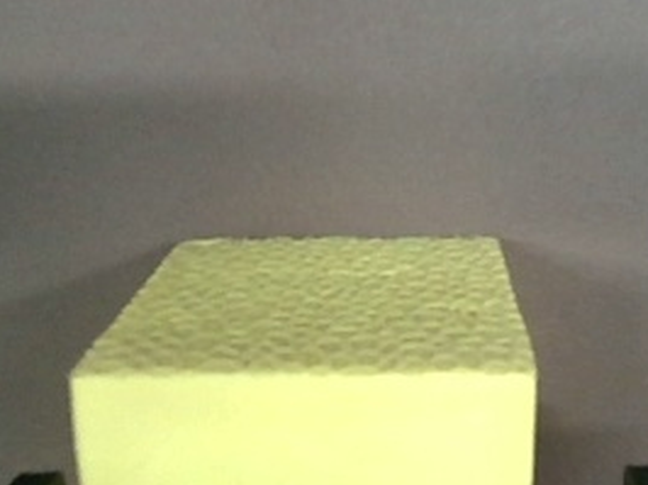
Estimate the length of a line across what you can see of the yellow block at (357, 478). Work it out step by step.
Physical size ≈ 5.8 cm
Opposite edges: (81, 478), (529, 478)
Apparent size = 529 − 81 = 448 px
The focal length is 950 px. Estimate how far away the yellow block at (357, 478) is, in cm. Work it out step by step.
Distance from the camera = focal length × physical size / apparent size = 950 × 5.8 / 448 = 12.3 cm
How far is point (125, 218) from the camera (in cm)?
17.7
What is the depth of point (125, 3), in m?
0.170
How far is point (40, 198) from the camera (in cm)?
17.6
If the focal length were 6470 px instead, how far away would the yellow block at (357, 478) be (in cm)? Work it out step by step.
Distance from the camera = focal length × physical size / apparent size = 6470 × 5.8 / 448 = 83.8 cm
